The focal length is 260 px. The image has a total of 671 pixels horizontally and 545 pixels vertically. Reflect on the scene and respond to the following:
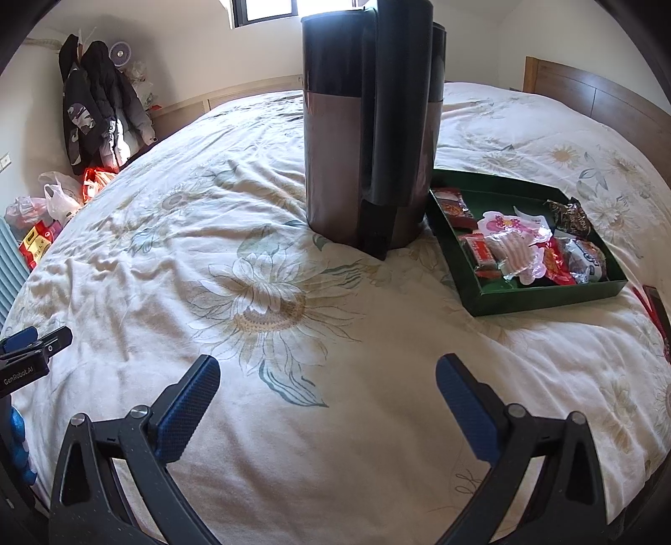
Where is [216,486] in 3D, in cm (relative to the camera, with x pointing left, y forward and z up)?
(6.3, 10.0, -11.5)

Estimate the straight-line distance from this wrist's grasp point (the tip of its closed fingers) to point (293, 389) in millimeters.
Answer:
44

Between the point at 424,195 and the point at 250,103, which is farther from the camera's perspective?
the point at 250,103

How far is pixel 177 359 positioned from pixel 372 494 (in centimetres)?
16.0

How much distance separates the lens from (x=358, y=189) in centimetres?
22.3

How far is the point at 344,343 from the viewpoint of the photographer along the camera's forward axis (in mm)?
180

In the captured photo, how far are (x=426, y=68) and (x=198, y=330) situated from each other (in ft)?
0.78

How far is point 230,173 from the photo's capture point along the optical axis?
1.279 ft

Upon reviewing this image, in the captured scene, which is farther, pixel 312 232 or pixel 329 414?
pixel 312 232

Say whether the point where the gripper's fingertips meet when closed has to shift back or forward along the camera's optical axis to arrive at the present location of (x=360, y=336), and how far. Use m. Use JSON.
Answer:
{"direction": "forward", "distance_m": 0.054}

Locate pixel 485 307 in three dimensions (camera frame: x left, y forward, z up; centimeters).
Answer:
(-13.3, 18.9, -2.3)

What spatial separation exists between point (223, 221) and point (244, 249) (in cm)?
6.8

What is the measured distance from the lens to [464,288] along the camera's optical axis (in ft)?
0.68

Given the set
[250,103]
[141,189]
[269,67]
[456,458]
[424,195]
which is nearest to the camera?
[456,458]

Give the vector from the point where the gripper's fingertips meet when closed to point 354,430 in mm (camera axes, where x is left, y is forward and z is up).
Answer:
(-13, -2, -48)

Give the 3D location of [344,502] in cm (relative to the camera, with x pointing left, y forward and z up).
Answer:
(-0.8, 9.9, -11.8)

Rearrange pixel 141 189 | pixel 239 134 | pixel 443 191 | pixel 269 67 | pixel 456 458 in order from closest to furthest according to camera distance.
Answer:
pixel 456 458 < pixel 443 191 < pixel 141 189 < pixel 239 134 < pixel 269 67

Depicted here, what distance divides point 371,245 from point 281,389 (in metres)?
0.16

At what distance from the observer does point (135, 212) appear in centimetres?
34.5

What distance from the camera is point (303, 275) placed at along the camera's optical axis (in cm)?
22.6

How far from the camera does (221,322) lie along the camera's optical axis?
196 mm

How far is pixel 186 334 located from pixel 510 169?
613 mm

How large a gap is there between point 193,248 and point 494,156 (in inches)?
23.80

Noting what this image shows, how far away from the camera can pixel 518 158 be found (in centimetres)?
41.6

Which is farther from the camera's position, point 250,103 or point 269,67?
point 269,67

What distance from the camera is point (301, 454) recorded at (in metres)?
0.12

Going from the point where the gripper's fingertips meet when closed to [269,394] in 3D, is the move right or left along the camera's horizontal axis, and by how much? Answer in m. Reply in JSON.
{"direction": "left", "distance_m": 0.038}
